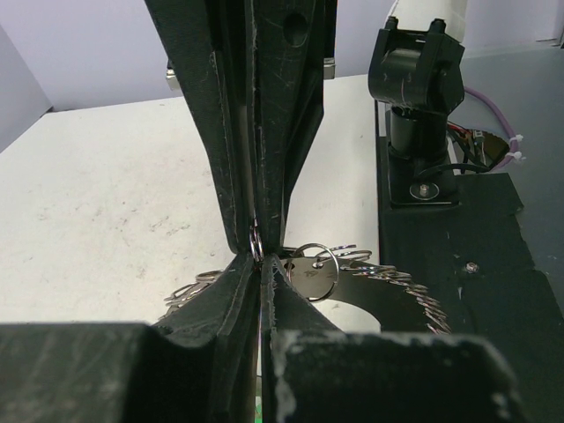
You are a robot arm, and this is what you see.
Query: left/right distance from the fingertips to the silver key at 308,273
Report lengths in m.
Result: Right: 0.020 meters
